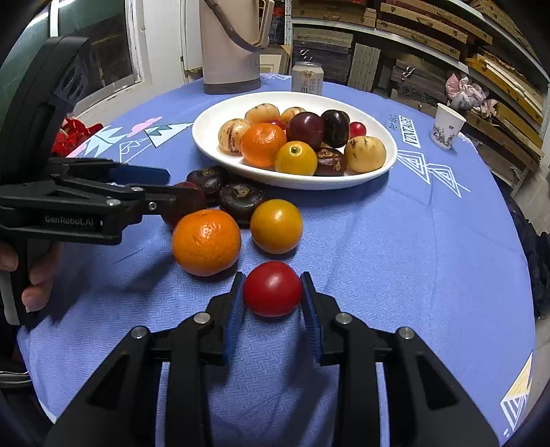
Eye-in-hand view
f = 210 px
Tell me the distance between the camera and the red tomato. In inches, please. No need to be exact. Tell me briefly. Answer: The camera is 4 inches from the red tomato.
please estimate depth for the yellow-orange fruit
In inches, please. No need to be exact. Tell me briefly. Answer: It's roughly 5 inches from the lens.
